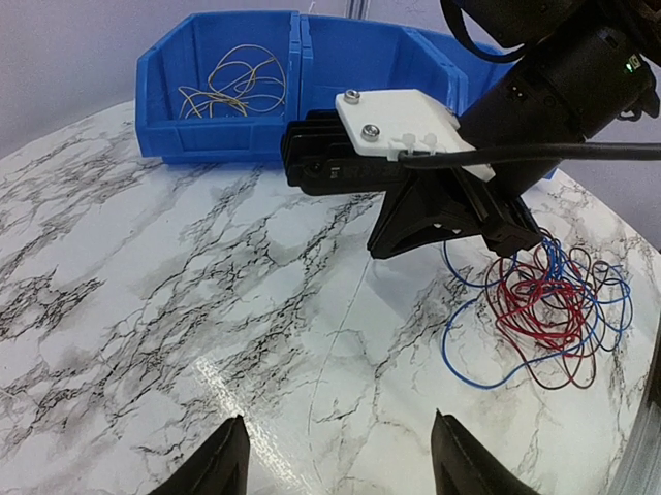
TCP aim correction toward the blue bin at x=182, y=59 ... left by 18.6 cm; up by 15.6 cm
viewer distance to the blue bin at x=182, y=59 ... 34.3 cm
